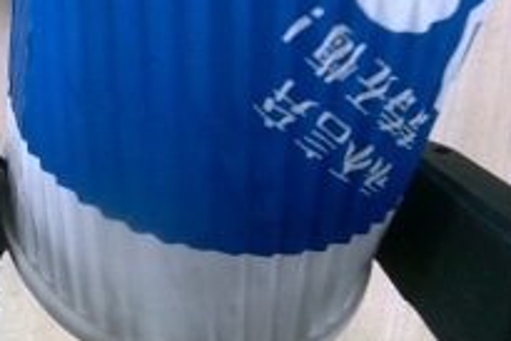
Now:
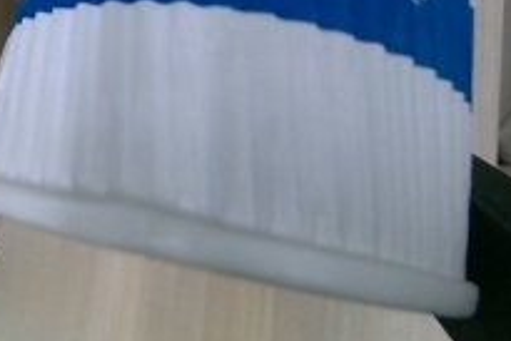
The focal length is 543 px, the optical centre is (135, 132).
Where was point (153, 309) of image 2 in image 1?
hidden
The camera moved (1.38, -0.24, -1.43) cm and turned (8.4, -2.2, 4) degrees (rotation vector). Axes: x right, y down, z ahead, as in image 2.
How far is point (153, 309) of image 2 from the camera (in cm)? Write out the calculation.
Same point in image 1: hidden, so can't triangulate
Depth ≈ 20.7 cm
